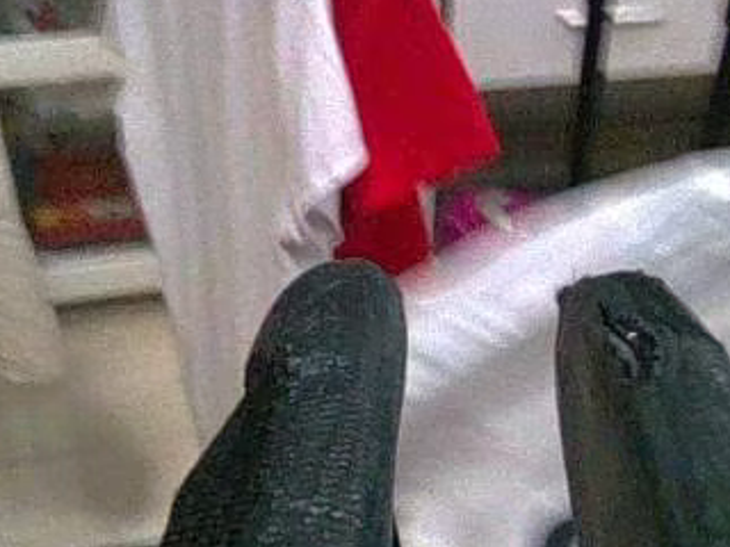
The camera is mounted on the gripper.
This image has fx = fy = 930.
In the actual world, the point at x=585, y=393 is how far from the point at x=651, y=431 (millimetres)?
13 mm
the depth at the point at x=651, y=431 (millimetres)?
68 mm
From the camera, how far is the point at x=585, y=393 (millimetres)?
81 mm
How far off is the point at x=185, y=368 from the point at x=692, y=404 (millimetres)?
911 mm
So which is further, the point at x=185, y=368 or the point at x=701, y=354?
The point at x=185, y=368
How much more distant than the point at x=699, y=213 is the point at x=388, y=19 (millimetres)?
313 mm
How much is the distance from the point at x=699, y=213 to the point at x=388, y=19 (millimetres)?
359 mm
